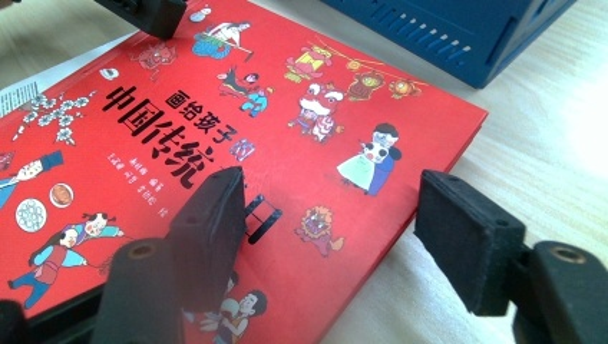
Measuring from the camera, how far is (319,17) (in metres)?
0.200

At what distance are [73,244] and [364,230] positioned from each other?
8.9cm

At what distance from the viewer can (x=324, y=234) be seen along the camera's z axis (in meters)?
0.091

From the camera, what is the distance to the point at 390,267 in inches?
4.84

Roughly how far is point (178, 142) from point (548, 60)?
0.191m

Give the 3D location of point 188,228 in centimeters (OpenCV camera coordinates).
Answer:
(-2.3, 1.2, 6.4)

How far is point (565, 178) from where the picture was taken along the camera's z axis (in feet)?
0.438

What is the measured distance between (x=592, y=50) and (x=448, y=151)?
13.7 cm

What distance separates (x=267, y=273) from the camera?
8.5 cm

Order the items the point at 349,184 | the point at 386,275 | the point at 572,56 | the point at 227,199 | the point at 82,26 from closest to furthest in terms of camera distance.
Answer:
the point at 227,199, the point at 349,184, the point at 386,275, the point at 572,56, the point at 82,26

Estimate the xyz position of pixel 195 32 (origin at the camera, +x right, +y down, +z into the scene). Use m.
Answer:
(-0.058, -0.075, 0.167)

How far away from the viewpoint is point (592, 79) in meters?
0.157

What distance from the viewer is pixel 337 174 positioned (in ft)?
0.331

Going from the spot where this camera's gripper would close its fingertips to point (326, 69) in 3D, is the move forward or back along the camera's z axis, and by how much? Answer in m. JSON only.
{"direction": "forward", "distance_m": 0.025}

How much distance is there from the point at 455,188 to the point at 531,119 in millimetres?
103

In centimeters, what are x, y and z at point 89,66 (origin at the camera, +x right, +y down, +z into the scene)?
(-11.1, -5.4, 16.0)

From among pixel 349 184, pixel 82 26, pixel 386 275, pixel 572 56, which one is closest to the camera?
pixel 349 184

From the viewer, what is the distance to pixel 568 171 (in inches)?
5.32

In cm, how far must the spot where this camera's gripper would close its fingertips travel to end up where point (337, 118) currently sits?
2.7

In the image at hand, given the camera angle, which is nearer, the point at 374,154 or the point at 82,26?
the point at 374,154

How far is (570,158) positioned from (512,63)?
60 mm

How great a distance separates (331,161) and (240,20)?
111mm

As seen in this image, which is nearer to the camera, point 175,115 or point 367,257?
point 367,257

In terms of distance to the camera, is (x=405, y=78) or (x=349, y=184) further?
(x=405, y=78)

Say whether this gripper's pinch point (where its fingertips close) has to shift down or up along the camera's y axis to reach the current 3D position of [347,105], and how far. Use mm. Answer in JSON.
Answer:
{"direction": "up", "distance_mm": 32}

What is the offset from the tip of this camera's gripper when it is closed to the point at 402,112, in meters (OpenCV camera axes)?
(0.028, -0.028, 0.002)

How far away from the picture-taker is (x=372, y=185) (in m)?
0.098
